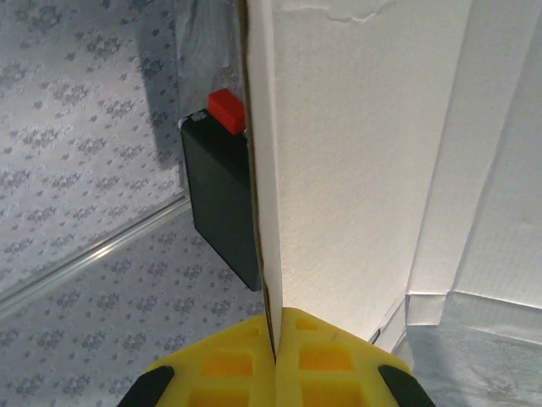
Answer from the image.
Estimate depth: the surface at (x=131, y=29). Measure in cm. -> 48.1cm
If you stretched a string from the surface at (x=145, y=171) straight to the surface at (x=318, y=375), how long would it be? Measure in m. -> 0.753m
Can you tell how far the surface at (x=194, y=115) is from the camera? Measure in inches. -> 19.5in
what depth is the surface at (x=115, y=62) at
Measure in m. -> 0.501m
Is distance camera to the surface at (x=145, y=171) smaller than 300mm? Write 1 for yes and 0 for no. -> 0
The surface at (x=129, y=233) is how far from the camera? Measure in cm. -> 85.1cm
